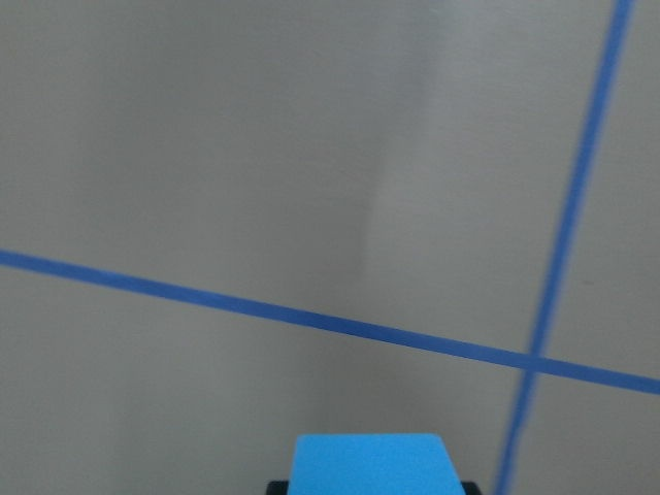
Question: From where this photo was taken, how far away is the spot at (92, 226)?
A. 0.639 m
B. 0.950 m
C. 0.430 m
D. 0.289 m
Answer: D

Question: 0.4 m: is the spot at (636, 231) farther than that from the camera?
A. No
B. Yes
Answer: A

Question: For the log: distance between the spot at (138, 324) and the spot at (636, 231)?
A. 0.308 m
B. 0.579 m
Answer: A

